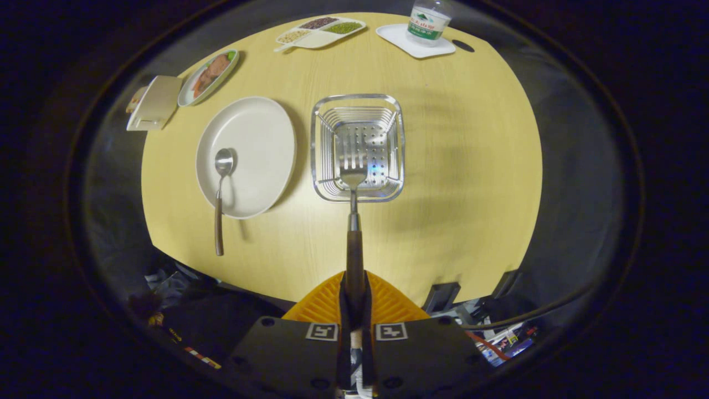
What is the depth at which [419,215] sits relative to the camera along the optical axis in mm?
256

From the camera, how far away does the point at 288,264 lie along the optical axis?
0.930 ft

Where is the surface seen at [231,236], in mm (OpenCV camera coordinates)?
(-239, 65, 278)

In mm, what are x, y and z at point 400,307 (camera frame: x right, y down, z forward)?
(24, 66, 86)

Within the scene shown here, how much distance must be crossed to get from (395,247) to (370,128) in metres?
0.197

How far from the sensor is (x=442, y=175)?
0.242 m

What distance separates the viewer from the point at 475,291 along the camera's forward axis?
28.6cm

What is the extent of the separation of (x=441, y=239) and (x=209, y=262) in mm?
480

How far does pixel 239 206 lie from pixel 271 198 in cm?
7.5

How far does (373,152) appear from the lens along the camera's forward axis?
0.211 meters

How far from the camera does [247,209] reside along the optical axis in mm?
254

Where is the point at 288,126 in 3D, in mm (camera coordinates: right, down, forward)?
(-100, -132, 222)

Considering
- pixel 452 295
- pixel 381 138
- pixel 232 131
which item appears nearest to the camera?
pixel 381 138

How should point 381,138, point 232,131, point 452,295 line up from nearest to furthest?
point 381,138 → point 232,131 → point 452,295

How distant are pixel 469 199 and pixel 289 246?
0.301 meters

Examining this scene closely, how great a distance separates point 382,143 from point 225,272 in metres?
0.416

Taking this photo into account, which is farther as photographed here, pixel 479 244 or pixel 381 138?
pixel 479 244

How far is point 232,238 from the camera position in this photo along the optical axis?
0.912 feet

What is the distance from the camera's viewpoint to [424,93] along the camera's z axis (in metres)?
0.218

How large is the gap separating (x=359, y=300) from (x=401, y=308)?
0.096 feet

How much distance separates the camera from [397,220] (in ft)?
0.848

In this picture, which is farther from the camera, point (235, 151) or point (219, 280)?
point (219, 280)

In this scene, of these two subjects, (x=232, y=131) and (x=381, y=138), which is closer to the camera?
(x=381, y=138)
